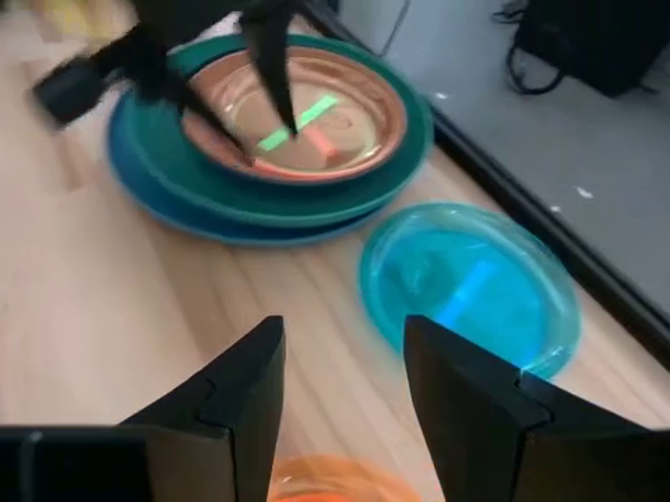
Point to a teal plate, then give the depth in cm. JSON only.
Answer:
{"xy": [413, 137], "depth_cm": 38.9}

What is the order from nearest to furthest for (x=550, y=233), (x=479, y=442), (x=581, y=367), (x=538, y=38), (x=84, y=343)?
(x=479, y=442) → (x=84, y=343) → (x=581, y=367) → (x=550, y=233) → (x=538, y=38)

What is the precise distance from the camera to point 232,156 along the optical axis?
324mm

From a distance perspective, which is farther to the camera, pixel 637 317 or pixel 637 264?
pixel 637 264

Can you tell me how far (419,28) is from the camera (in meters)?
2.322

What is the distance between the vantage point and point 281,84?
27.2cm

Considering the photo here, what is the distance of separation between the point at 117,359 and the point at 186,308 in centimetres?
5.2

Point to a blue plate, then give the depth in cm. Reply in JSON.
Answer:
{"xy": [152, 198], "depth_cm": 32.2}

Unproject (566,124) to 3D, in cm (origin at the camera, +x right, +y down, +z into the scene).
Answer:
(95.7, -52.5, 194.1)

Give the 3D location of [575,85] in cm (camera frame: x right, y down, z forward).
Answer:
(110.4, -76.1, 214.9)

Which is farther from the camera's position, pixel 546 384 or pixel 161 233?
pixel 161 233

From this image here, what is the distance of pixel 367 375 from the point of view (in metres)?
0.292

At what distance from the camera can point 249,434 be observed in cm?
6.4

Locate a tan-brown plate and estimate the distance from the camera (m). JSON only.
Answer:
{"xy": [311, 103], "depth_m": 0.413}

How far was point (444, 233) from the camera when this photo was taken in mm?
365

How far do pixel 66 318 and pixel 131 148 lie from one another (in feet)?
0.449

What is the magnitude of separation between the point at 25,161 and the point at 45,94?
0.185 metres

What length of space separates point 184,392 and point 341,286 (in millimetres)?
265

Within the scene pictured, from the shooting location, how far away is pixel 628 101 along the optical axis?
83.54 inches

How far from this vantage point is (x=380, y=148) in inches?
14.43
